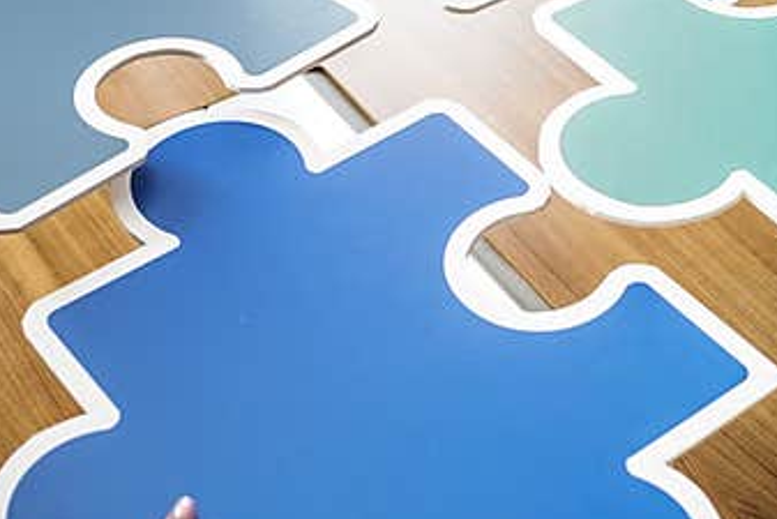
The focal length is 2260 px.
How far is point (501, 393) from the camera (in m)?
1.549
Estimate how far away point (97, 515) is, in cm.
148.7
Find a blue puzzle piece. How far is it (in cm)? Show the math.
Location: (372, 414)
Edge pixels: (33, 337), (711, 510)
Apparent size = sqrt((711 - 33)^2 + (510 - 337)^2) = 700 px
Real size: about 47.5 cm
Depth = focal length * real size / apparent size = 2260 * 47.5 / 700 = 153.4 cm
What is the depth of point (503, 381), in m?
1.555
